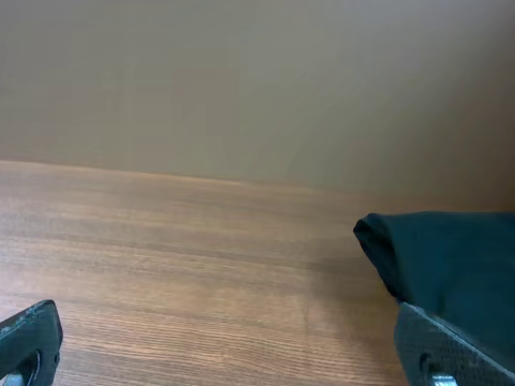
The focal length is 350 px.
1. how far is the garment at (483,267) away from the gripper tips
Distance is 280mm.
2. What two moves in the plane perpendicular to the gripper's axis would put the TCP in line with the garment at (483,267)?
It's 203mm to the right and 104mm down.
